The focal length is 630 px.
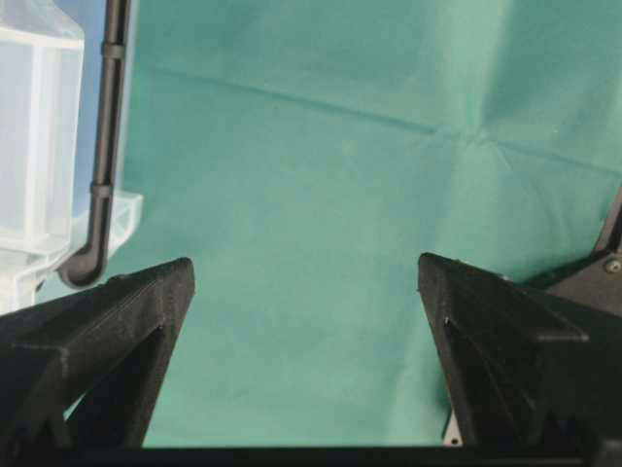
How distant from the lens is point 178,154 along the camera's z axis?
377 mm

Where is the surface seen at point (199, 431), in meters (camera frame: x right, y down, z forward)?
(-0.074, 0.131, 0.437)

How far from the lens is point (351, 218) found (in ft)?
1.256

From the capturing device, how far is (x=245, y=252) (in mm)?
394

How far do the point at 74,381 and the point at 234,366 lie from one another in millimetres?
328

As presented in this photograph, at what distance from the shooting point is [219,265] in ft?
1.304

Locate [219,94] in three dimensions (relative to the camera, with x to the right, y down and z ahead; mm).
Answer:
(-51, -85, 364)

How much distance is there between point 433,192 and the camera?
1.228 feet

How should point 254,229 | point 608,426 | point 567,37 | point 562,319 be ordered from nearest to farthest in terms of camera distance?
point 608,426
point 562,319
point 567,37
point 254,229

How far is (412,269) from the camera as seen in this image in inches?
15.36

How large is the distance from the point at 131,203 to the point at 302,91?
119 mm

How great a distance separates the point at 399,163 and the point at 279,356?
0.485ft

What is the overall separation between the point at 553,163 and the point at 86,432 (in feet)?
1.042

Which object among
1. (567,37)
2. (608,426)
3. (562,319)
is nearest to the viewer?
(608,426)

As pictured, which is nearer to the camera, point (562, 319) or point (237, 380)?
point (562, 319)

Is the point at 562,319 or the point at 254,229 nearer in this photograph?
the point at 562,319

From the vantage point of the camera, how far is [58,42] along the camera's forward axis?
7.89 inches

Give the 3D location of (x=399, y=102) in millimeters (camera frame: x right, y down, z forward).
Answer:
(53, -79, 359)

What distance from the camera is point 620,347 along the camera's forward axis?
9.1cm

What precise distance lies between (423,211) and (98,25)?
0.210m

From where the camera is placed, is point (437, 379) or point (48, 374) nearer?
point (48, 374)

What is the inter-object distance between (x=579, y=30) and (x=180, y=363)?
313 mm

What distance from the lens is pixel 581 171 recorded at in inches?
14.34
